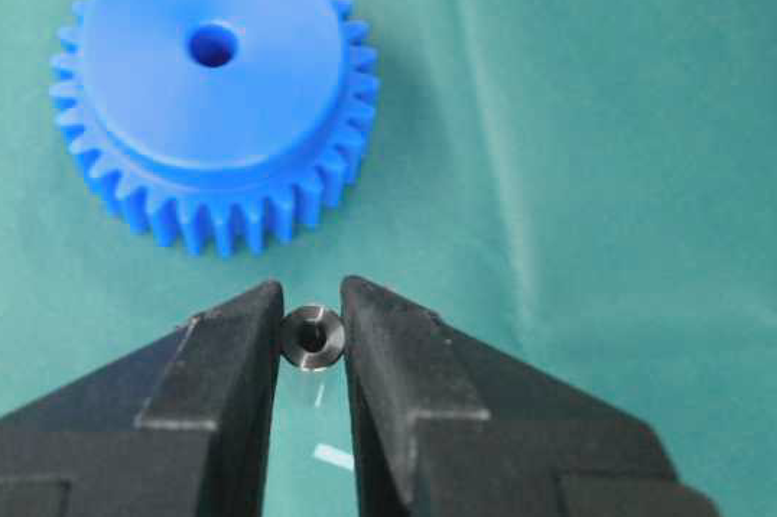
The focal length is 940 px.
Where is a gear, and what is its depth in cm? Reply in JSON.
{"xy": [214, 94], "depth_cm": 19.2}
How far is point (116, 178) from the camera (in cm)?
20.0
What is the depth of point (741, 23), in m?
0.241
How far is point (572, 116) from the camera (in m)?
0.234
